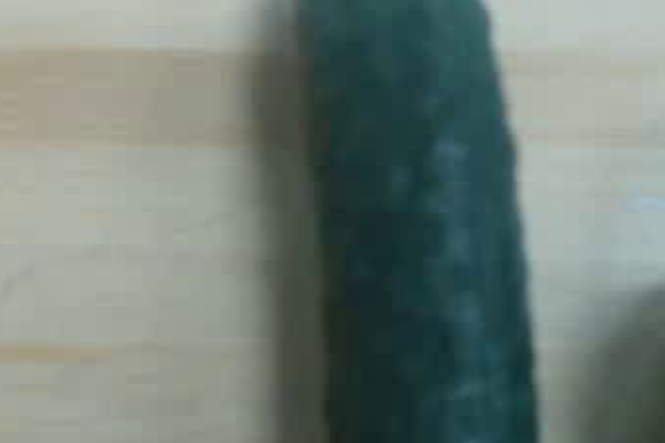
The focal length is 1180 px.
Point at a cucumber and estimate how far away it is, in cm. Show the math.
Position in the image: (412, 145)
Edges: (328, 372), (532, 358)
Size in pixels = √((532 - 328)² + (372 - 358)²) = 204 px
Actual size ≈ 3.5 cm
Depth = focal length · actual size / size in pixels = 1180 · 3.5 / 204 = 20.2 cm
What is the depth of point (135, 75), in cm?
26.1
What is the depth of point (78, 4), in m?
0.27
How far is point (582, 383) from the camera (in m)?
0.23
